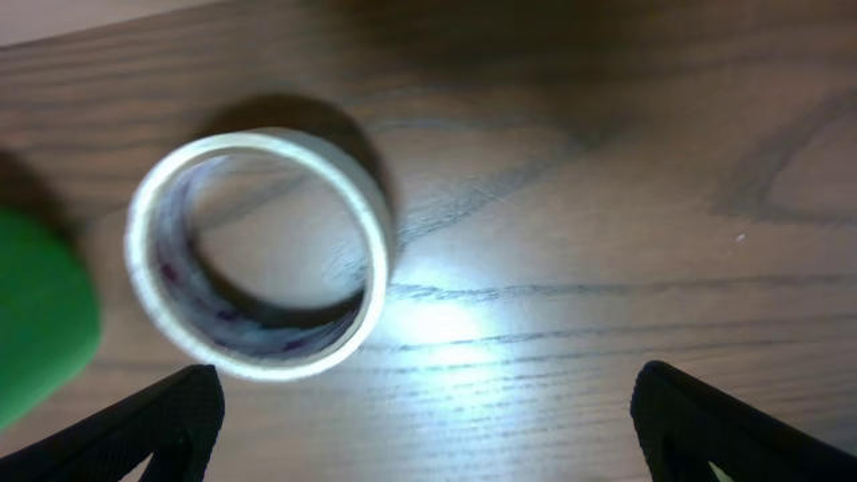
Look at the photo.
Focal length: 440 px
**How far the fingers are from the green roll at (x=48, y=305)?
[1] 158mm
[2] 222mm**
1

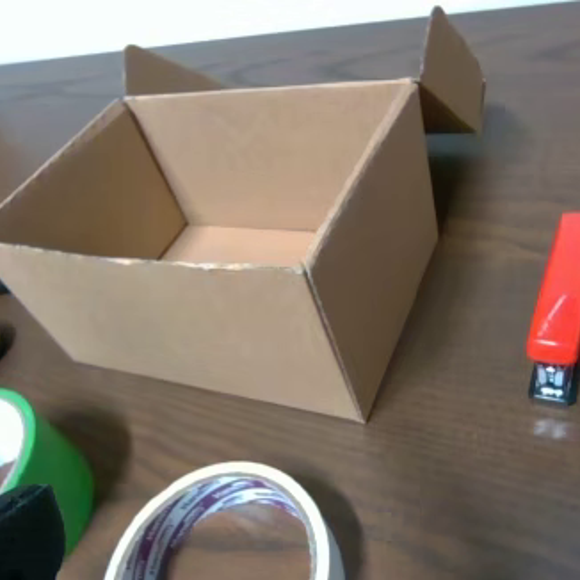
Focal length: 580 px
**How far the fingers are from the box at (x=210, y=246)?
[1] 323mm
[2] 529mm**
1

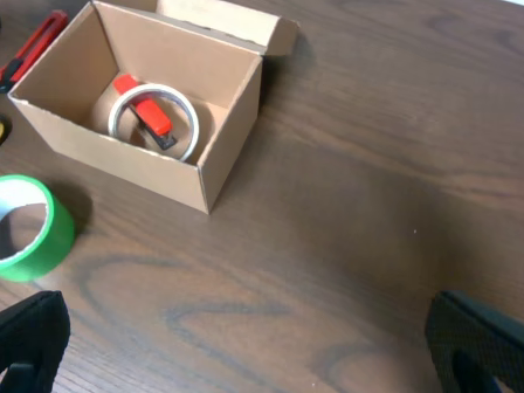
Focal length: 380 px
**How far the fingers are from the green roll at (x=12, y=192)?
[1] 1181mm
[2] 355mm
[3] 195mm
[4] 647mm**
2

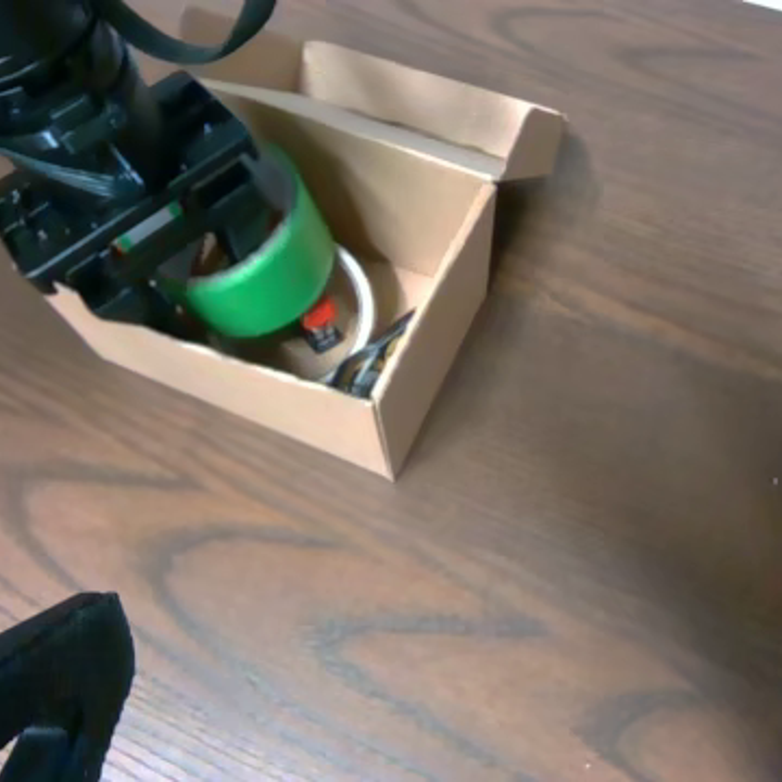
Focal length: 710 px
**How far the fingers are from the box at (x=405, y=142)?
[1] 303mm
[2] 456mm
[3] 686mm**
1

